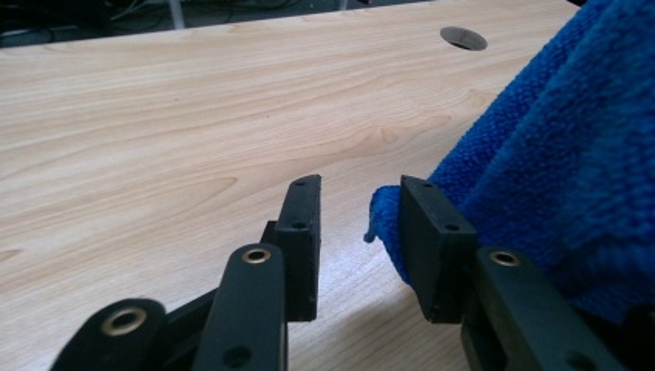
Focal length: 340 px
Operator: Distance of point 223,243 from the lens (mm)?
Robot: about 161 millimetres
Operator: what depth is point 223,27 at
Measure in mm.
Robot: about 294 millimetres
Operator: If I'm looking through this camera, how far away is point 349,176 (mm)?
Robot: about 199 millimetres
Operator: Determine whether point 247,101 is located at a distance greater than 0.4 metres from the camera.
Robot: nope
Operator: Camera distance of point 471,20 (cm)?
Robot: about 37.7 centimetres
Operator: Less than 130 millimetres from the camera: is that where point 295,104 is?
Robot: nope
